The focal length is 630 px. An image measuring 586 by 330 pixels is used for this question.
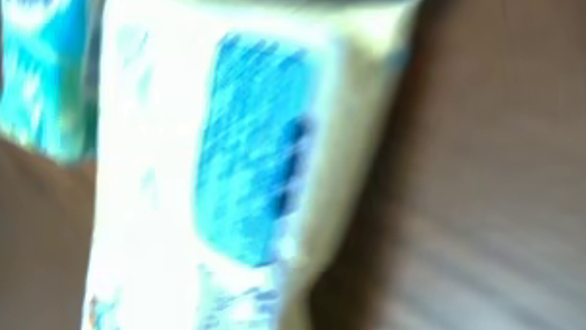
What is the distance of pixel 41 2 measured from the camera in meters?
0.25

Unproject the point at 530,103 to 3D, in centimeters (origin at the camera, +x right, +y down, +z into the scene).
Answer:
(6.6, -1.7, 16.8)

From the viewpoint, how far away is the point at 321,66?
0.17 meters

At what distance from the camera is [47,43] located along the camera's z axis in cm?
25.1

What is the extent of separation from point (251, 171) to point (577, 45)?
0.309ft

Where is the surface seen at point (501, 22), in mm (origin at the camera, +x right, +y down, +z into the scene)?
(59, -40, 172)

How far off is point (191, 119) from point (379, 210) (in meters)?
0.07

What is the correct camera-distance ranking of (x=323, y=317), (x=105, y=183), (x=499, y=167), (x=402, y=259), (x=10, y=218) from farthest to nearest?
(x=10, y=218) → (x=105, y=183) → (x=323, y=317) → (x=402, y=259) → (x=499, y=167)

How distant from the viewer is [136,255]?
0.23m

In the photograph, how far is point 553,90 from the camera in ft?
0.54

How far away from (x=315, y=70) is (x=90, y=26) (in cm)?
12.0

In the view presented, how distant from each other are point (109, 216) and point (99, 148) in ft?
0.09

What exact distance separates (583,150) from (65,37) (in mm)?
191

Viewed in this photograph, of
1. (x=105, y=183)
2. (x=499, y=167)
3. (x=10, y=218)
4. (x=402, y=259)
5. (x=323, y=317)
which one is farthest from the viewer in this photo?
(x=10, y=218)

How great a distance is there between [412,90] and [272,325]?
81 millimetres

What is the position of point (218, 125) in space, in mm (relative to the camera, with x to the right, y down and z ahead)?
(-21, -11, 185)

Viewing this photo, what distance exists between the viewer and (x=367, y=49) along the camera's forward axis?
16.8cm

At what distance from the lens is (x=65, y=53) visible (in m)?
0.25

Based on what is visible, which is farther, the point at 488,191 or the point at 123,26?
the point at 123,26

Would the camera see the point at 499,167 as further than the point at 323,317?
No

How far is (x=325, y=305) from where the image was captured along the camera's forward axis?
217 millimetres

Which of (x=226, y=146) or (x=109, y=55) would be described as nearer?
(x=226, y=146)

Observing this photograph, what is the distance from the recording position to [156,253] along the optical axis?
21.6cm
